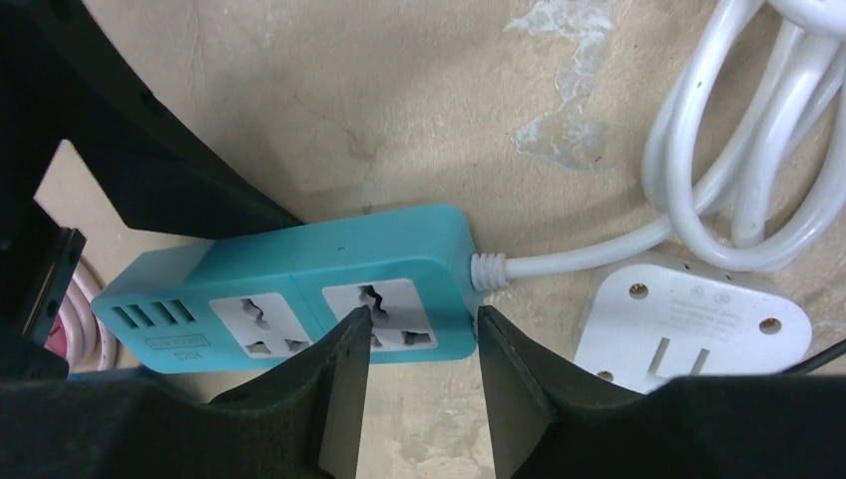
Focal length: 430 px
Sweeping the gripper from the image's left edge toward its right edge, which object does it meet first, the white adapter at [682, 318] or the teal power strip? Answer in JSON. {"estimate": "the teal power strip"}
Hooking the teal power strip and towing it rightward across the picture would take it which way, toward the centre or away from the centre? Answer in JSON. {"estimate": "toward the centre"}
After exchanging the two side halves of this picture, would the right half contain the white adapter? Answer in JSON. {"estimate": "no"}
